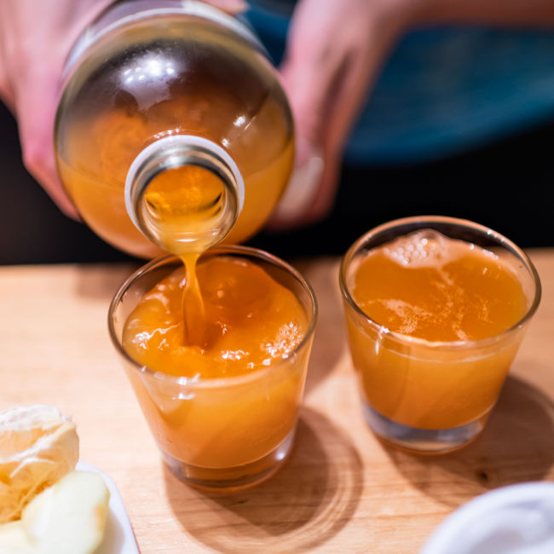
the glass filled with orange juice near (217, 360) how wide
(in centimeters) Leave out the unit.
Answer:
7.0
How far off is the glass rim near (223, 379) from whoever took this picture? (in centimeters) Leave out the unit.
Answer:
37.4
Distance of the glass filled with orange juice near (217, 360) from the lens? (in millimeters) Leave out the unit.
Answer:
396
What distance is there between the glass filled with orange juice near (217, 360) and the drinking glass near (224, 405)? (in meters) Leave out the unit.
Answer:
0.021
